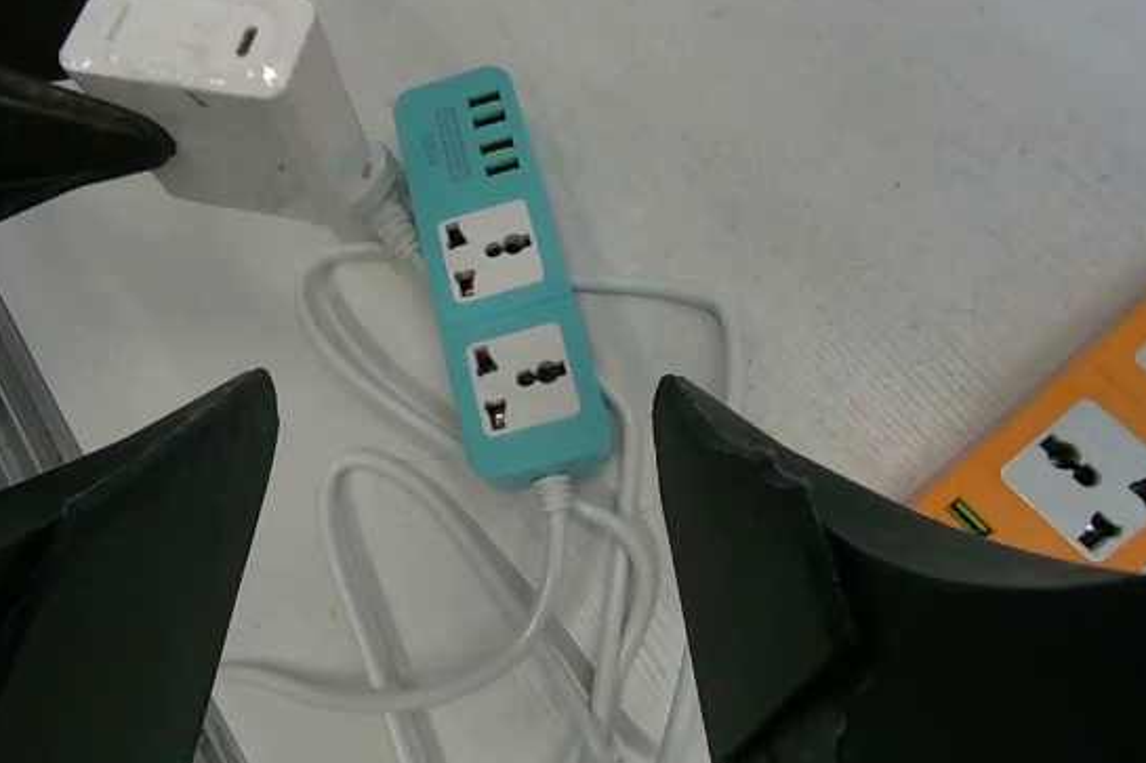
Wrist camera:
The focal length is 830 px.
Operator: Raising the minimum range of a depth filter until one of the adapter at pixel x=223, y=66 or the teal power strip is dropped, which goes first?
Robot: The adapter.
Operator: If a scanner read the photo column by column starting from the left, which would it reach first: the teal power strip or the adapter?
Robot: The adapter.
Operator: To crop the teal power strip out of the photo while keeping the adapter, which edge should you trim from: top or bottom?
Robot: Bottom.
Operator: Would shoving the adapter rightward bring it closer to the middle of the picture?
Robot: Yes.
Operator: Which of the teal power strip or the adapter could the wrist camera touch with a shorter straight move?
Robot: The adapter.
